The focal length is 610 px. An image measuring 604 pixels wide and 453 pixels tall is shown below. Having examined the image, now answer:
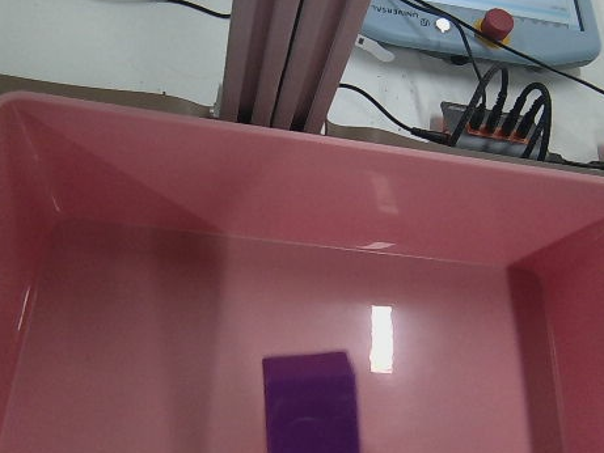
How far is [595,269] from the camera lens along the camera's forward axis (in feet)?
1.122

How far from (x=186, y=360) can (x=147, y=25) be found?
35.1 centimetres

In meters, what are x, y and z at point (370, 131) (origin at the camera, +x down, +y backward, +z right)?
(-0.064, -0.410, 0.046)

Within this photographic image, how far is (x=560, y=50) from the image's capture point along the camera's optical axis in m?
0.596

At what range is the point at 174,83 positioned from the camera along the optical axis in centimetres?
53.4

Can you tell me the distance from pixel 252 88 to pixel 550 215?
0.591 ft

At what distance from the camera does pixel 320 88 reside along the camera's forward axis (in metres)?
0.335

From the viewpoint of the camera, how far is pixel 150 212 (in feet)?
1.122

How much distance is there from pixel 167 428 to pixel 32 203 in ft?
0.431

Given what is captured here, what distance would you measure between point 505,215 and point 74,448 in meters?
0.253

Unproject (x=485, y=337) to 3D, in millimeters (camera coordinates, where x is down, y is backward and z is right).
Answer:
(67, -365, 111)

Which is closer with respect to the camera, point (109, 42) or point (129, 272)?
point (129, 272)

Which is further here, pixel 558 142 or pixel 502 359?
pixel 558 142

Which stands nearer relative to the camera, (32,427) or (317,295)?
(32,427)

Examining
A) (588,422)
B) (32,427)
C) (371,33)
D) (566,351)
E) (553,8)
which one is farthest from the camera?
(553,8)

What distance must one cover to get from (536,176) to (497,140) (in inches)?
9.58

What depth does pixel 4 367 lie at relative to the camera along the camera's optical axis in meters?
0.296

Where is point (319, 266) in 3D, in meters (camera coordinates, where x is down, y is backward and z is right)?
(0.024, -0.364, 0.010)

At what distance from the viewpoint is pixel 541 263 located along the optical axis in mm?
382

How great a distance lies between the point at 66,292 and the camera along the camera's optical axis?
1.078 ft

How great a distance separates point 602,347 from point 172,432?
0.768 ft

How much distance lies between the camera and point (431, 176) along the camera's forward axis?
30.4 centimetres

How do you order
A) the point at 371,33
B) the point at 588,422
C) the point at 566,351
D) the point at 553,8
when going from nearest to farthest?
the point at 588,422, the point at 566,351, the point at 371,33, the point at 553,8
